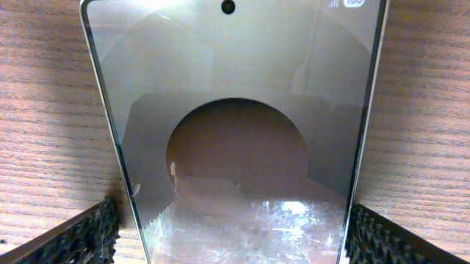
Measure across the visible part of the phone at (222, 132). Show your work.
True span ≈ 8.4 cm
Endpoints: (111, 132), (365, 132)
Apparent span = 365 - 111 = 254 px
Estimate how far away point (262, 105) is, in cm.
7.1
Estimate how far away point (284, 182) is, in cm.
8.2
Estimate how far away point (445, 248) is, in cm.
10.1
